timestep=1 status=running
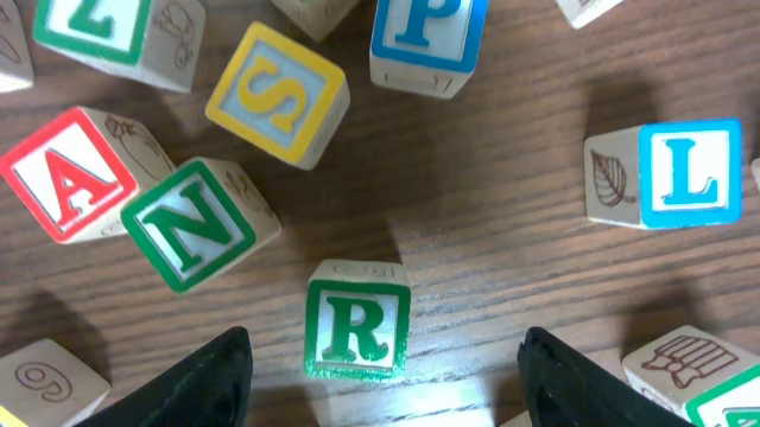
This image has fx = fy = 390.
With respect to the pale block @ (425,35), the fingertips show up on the left side of the frame.
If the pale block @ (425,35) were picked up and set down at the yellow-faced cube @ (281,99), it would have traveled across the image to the left.
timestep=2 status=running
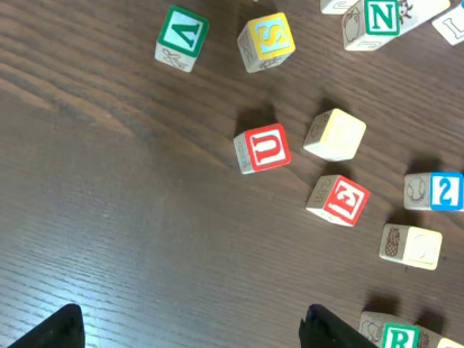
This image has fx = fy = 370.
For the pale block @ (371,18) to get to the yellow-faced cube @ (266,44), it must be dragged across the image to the left.
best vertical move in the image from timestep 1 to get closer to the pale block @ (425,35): up
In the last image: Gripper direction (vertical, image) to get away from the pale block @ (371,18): down.
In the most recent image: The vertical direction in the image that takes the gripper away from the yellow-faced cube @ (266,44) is down.
